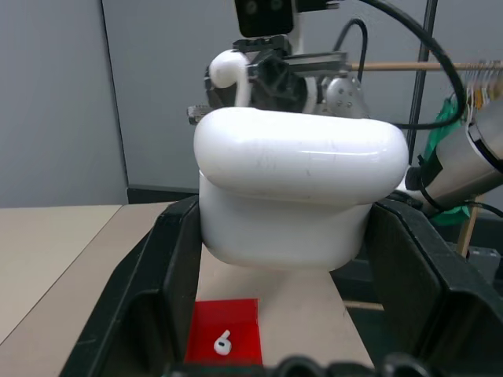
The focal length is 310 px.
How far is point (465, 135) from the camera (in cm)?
31.1
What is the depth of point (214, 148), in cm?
7.3
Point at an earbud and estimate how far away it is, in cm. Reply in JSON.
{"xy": [222, 345], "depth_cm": 31.2}
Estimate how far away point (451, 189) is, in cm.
33.1
